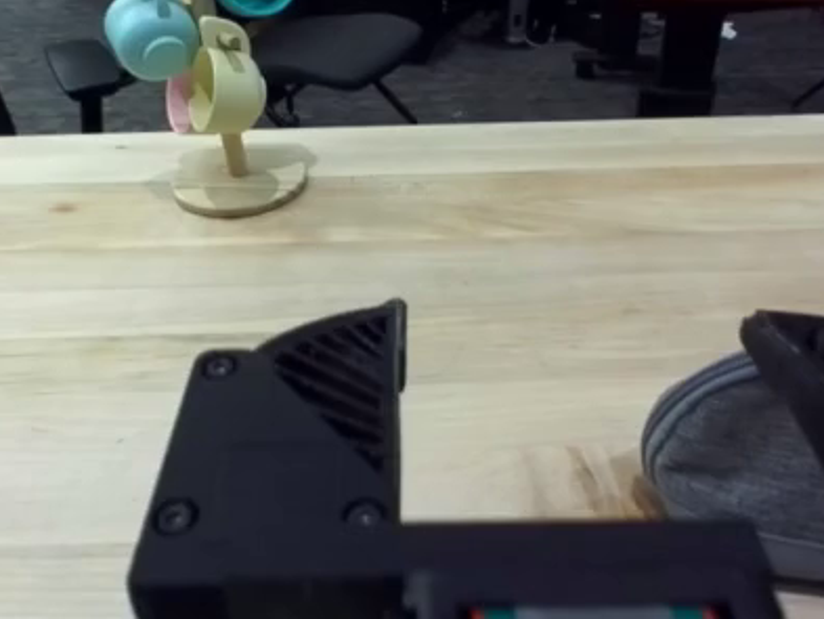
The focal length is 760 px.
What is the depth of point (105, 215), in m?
0.529
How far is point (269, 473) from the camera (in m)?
0.111
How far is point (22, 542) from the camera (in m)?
0.329
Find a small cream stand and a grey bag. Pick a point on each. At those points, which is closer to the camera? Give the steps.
Small cream stand: at (229, 187), depth ≈ 54.3 cm
Grey bag: at (726, 454), depth ≈ 30.1 cm
Depths: 30.1 < 54.3
Closer to the camera: grey bag
